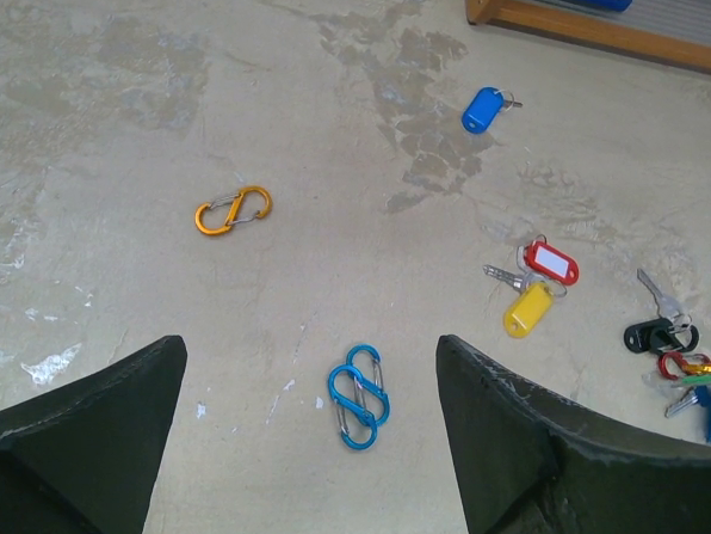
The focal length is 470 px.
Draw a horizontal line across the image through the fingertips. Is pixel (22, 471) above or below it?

below

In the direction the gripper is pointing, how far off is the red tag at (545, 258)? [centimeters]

16.0

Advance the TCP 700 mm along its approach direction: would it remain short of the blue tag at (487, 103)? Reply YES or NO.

NO

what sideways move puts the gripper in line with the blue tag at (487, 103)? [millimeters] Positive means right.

+133

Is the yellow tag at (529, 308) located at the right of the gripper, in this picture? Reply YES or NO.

YES

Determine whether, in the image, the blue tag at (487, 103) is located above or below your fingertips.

above

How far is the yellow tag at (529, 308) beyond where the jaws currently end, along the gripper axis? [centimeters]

12.3

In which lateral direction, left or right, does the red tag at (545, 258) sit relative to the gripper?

right

